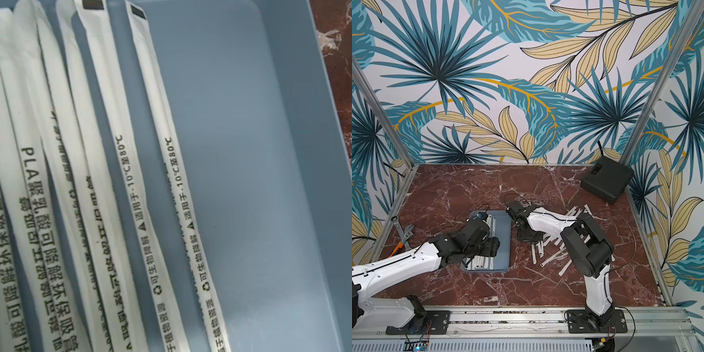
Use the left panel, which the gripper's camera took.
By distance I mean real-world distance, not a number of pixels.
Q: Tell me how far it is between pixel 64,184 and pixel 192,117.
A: Best guess: 7.0 centimetres.
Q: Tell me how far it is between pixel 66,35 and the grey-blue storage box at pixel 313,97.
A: Best guess: 12.7 centimetres.
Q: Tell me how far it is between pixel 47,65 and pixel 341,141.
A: Best guess: 14.6 centimetres.
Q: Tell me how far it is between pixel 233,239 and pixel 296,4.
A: Best guess: 12.2 centimetres.
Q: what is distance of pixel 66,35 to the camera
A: 18.3 centimetres or so.
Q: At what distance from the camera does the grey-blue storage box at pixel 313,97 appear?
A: I'd estimate 16.5 centimetres.
